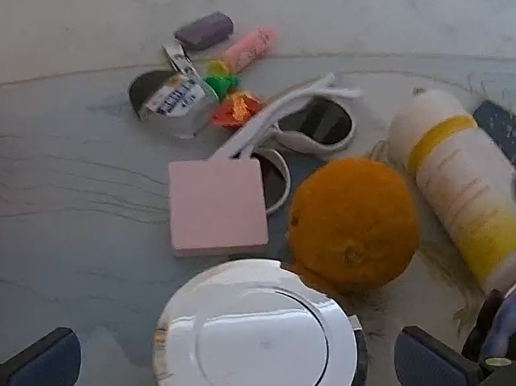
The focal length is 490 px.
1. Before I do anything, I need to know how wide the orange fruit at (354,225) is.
5.1 centimeters
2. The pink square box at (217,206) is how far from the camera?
21.3 centimeters
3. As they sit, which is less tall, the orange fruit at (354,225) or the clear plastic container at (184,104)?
the clear plastic container
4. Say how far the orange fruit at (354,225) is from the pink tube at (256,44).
17.7 centimeters
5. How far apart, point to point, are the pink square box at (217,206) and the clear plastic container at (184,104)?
7.3 centimeters
